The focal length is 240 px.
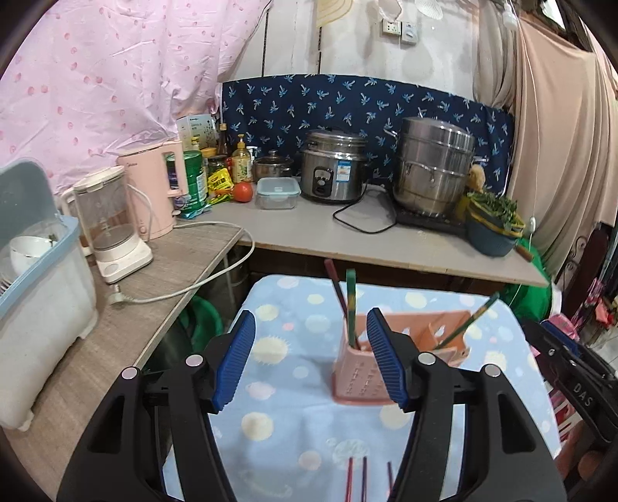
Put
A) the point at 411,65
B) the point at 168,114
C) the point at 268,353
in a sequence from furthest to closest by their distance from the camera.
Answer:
the point at 411,65
the point at 168,114
the point at 268,353

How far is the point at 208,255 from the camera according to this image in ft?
1.653

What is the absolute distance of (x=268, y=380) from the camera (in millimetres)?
334

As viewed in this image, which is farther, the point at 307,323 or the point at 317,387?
the point at 307,323

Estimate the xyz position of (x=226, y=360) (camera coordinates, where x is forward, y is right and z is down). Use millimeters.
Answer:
(78, -31, 41)

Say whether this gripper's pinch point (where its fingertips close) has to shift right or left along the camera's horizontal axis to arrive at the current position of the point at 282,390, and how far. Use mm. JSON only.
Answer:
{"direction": "left", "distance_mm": 42}

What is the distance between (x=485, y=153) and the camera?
81.1 cm

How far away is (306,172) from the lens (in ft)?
2.728

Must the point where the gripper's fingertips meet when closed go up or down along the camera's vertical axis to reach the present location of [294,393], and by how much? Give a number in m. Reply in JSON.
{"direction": "down", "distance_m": 0.186}

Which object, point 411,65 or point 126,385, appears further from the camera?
point 411,65

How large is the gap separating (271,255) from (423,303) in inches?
18.12

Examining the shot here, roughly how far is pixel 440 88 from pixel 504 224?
0.794 meters

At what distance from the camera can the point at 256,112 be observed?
39.02 inches

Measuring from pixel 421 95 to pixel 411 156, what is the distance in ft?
1.418

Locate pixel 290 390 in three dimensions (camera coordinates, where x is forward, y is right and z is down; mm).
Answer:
(321, -30, 218)

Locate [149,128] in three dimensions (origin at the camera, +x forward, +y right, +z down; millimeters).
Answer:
(590, -543, -414)

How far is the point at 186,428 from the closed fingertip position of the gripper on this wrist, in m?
0.094

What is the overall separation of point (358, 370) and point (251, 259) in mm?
605

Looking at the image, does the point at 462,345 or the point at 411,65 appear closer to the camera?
the point at 462,345

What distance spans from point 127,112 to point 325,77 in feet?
2.624

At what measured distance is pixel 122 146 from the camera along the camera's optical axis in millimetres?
504

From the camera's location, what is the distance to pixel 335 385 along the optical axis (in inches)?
12.54

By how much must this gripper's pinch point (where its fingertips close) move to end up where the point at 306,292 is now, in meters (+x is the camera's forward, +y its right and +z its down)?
(0.394, -0.007, 0.060)

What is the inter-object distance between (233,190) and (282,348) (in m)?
0.635

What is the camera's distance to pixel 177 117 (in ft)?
2.558

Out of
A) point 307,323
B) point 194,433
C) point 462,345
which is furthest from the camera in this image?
point 307,323

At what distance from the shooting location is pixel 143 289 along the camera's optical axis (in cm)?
38.5
